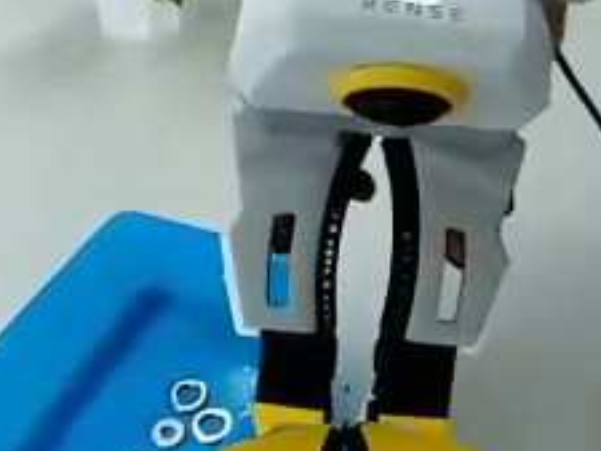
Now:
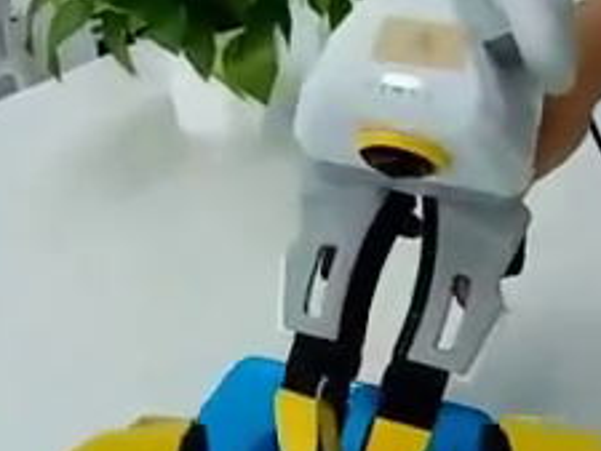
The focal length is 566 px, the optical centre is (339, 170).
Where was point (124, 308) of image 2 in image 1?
[32, 191]
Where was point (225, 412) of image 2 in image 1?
[100, 265]
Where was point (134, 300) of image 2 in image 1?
[42, 184]
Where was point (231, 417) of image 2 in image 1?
[105, 271]
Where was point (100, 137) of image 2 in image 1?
[28, 44]
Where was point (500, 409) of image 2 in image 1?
hidden
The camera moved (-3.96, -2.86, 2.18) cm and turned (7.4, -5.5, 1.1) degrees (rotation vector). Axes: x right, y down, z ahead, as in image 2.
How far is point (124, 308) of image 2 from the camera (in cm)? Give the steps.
Match in image 1: (32, 191)
Lens distortion: too large to triangulate
Depth by eye ~ 37.9 cm
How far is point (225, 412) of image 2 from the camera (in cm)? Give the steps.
Match in image 1: (100, 265)
Lens distortion: too large to triangulate
Depth by eye ~ 23.9 cm
